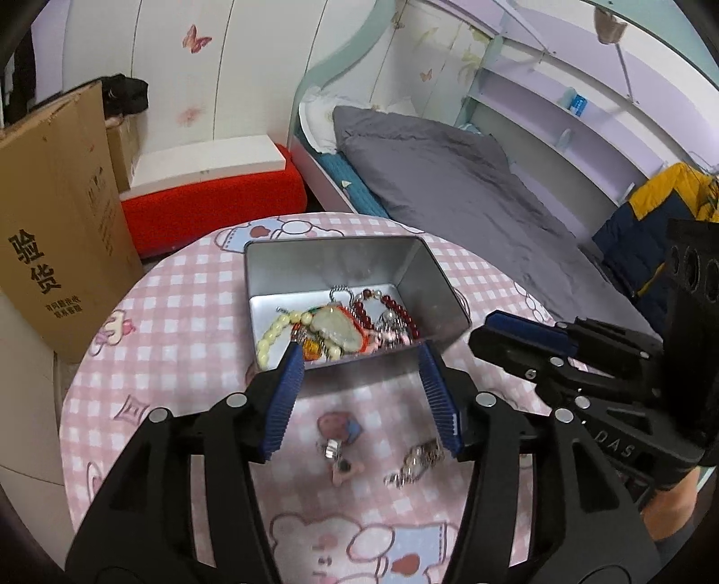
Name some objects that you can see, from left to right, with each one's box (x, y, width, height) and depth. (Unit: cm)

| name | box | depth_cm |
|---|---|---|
| white flat box | [120, 135, 166, 65] | 77.7 |
| red storage stool | [122, 145, 185, 113] | 81.4 |
| gray metal box | [244, 236, 226, 149] | 21.8 |
| white pillow | [299, 87, 72, 67] | 106.8 |
| pale jade pendant | [310, 306, 54, 47] | 20.8 |
| gray blanket | [334, 107, 321, 227] | 95.4 |
| silver bracelet | [384, 439, 60, 50] | 16.9 |

